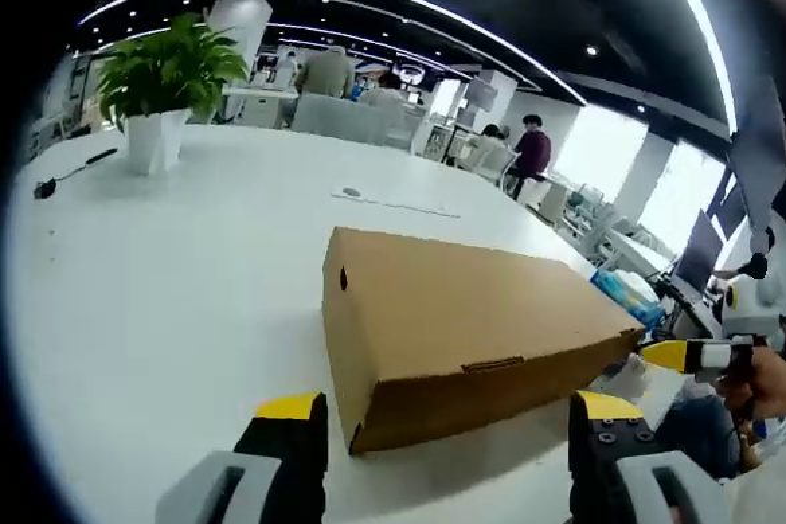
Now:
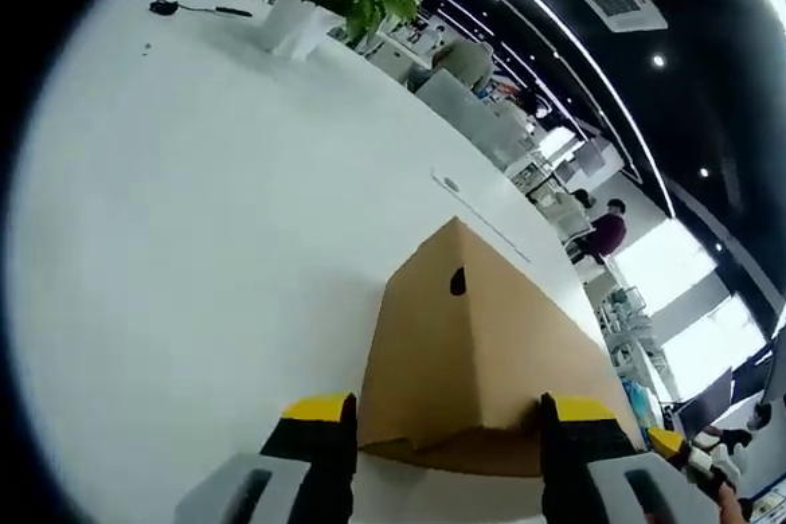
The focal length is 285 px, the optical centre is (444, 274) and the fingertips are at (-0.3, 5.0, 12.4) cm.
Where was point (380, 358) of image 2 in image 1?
[335, 361]
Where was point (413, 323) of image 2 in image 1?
[344, 325]
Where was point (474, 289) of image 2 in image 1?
[358, 278]
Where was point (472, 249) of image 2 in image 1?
[354, 244]
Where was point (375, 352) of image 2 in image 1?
[332, 359]
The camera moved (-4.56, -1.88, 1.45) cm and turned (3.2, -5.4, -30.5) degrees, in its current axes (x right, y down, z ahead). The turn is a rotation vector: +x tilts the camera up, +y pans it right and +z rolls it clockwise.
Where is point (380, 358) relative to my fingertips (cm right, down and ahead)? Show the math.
Same point in image 1: (335, 361)
Lens distortion: too large to triangulate
Depth ≈ 17.6 cm
Right of the camera ≈ -4.1 cm
Down from the camera ≈ 5.4 cm
From the fingertips = (right, down, depth) - fingertips = (-4.1, 5.4, 17.6) - (-0.3, 5.0, 12.4) = (-3.8, 0.4, 5.2) cm
Between the fingers? no
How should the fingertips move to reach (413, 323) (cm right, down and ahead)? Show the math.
Same point in image 1: (344, 325)
Lens distortion: too large to triangulate
Depth ≈ 16.7 cm
Right of the camera = (x - centre x) · depth / focal length = (413 - 444) · 16.7 / 285 = -1.8 cm
Down from the camera = (y - centre y) · depth / focal length = (323 - 274) · 16.7 / 285 = 2.9 cm
From the fingertips = (right, down, depth) - fingertips = (-1.8, 2.9, 16.7) - (-0.3, 5.0, 12.4) = (-1.5, -2.1, 4.3) cm
Between the fingers? no
